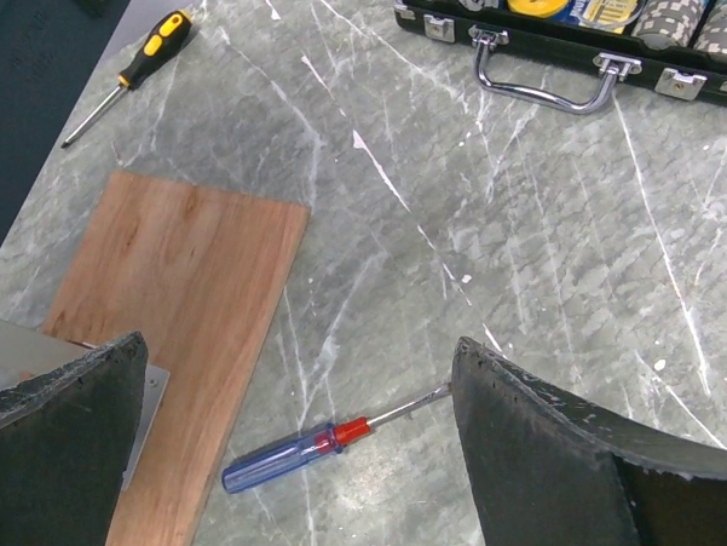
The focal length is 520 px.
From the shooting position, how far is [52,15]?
160 mm

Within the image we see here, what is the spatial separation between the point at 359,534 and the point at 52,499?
320 mm

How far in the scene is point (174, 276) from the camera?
0.46 meters

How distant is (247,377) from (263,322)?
0.05 m

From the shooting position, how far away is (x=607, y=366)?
0.38m

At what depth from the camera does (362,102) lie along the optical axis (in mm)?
494

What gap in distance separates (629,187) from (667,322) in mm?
107

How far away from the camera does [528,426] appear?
0.10 metres

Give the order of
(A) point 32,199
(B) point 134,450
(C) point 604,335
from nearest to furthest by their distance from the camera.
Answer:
(C) point 604,335 < (B) point 134,450 < (A) point 32,199

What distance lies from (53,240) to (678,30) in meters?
0.58

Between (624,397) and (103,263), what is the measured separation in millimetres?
451

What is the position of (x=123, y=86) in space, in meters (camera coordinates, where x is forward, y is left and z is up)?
(0.560, 0.266, 0.207)

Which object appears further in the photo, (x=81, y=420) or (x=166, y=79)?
(x=166, y=79)

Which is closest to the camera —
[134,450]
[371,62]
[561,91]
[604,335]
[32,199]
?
[604,335]

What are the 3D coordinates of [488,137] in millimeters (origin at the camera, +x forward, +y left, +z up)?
(455, -104, 115)

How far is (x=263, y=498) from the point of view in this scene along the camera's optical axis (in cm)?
39.1

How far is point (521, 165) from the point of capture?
440 mm

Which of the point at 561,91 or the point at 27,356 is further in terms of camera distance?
the point at 561,91

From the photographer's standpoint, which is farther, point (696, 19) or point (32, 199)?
point (32, 199)

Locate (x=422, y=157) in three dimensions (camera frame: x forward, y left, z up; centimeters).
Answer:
(46.1, -5.0, 10.0)

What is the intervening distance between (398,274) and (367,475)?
15.7 centimetres

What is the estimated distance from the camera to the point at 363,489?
1.246ft

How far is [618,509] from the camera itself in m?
0.07
